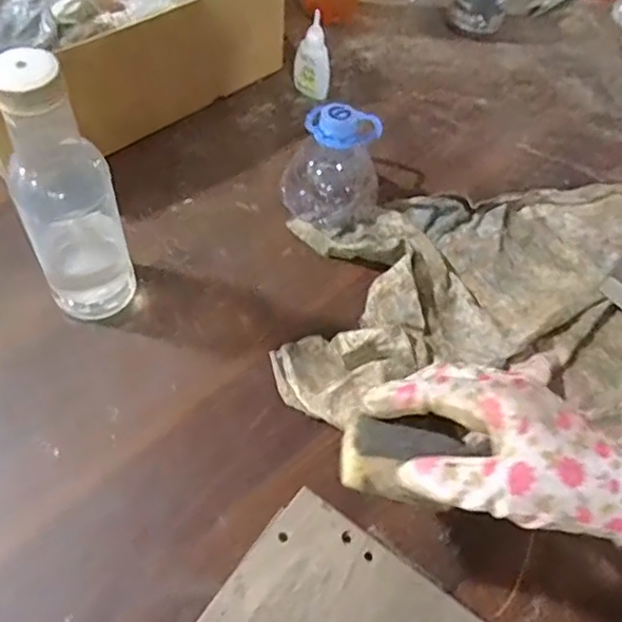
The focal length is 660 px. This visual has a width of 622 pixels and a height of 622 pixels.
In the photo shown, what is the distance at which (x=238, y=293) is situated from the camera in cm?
54.3

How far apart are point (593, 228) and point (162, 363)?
40.3 centimetres

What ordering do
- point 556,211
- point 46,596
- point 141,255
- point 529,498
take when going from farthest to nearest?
1. point 556,211
2. point 141,255
3. point 46,596
4. point 529,498

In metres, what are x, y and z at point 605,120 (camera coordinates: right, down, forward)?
(0.311, -0.201, 0.698)

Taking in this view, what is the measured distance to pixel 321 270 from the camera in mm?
560

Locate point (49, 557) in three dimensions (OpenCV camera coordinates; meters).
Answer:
(-0.168, 0.158, 0.425)

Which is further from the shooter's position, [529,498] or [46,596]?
[46,596]

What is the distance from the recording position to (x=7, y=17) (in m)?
0.497

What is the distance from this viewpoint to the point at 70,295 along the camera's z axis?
1.639 ft

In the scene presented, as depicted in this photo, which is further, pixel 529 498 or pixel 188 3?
pixel 188 3

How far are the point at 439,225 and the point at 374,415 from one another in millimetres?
275

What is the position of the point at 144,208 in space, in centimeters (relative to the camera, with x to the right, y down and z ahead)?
(-14.6, -9.0, 58.2)

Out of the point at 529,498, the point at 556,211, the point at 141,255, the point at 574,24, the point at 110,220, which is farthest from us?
the point at 574,24

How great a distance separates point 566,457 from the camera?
0.316 meters

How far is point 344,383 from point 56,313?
0.233 m

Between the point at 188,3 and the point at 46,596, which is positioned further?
the point at 188,3

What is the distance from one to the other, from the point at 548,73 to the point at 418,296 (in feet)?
1.220

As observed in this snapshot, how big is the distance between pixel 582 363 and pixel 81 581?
1.302 ft

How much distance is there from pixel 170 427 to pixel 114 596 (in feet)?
0.383

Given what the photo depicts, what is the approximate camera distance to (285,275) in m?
0.554

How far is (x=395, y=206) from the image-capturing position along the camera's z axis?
59.7cm

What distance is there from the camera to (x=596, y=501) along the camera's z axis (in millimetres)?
312

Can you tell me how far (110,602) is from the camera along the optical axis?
1.352 ft
